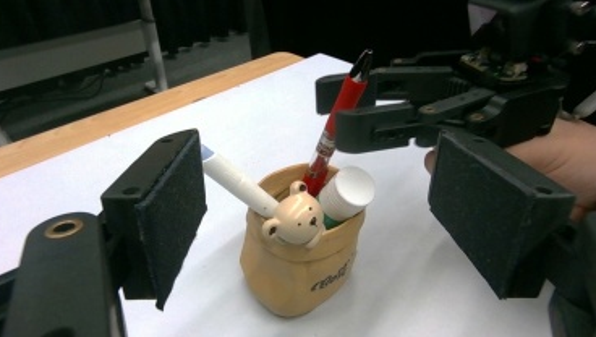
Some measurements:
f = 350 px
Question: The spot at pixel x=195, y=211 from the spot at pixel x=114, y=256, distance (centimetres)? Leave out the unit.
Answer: 3.3

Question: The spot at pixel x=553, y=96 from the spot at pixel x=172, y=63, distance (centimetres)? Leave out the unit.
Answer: 229.2

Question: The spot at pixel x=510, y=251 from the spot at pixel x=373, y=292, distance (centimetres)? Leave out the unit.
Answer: 19.8

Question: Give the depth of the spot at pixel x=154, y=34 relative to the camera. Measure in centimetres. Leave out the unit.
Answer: 167.1

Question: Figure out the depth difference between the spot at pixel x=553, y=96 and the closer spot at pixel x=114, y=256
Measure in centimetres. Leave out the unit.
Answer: 11.7

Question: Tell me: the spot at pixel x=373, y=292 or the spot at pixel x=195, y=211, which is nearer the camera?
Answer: spot at pixel x=195, y=211

